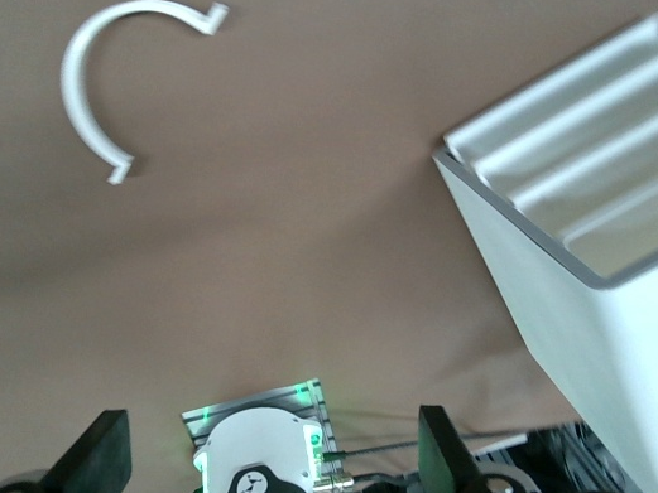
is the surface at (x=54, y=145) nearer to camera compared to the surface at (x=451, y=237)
yes
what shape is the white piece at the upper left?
It's an open arc like a letter C, with a short tab at each end.
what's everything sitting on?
a plain brown tabletop
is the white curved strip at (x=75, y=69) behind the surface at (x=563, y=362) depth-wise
no
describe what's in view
A white C-shaped part lies at the upper left of a plain brown surface, and a white bin with a ridged interior and grey rim is on the right. Along the bottom edge are two dark gripper fingers, with a white device with green lights, some cables and other dark hardware.
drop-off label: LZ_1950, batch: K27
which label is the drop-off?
LZ_1950
